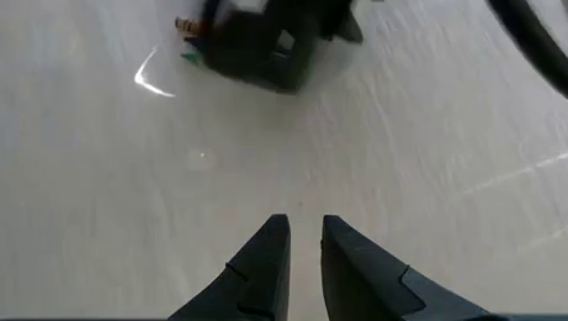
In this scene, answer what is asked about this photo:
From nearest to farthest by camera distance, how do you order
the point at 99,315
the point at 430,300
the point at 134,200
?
the point at 430,300, the point at 99,315, the point at 134,200

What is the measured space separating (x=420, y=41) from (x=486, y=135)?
0.269 feet

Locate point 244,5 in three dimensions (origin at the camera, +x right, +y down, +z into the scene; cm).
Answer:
(-3.1, -11.9, 30.9)

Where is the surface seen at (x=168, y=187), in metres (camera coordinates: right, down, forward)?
(-0.075, 0.017, 0.255)

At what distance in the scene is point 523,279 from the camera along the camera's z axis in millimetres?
229

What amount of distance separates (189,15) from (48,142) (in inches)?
5.44

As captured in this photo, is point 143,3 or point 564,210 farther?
point 143,3

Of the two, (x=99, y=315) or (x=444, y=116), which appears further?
(x=444, y=116)

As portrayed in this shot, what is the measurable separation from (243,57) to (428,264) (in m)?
0.16

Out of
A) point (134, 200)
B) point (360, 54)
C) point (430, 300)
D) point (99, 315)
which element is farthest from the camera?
point (360, 54)

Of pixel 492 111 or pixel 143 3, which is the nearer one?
pixel 492 111

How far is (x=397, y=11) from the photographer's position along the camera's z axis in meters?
0.30

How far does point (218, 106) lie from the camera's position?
27.6cm

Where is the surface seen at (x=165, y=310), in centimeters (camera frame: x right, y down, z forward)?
(-6.9, 8.7, 22.6)

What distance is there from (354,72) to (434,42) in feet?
0.21

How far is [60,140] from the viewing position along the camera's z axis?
26.9 centimetres

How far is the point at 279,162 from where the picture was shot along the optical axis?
25.9cm

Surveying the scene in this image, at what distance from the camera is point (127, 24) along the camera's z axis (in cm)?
30.5

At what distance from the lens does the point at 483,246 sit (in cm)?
23.6

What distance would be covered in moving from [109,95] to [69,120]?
32 millimetres

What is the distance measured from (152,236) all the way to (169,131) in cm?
7.2

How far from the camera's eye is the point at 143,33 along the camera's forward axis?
301 mm

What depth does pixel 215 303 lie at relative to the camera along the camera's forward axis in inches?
2.38
